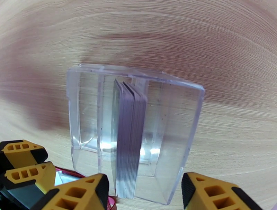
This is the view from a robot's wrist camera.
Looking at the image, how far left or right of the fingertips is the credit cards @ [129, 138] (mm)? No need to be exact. From here, 10 millimetres to the left.
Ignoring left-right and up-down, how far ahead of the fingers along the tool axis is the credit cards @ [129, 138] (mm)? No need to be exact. Still 10 millimetres.
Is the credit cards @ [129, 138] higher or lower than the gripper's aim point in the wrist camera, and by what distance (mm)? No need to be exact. Approximately 30 millimetres up.
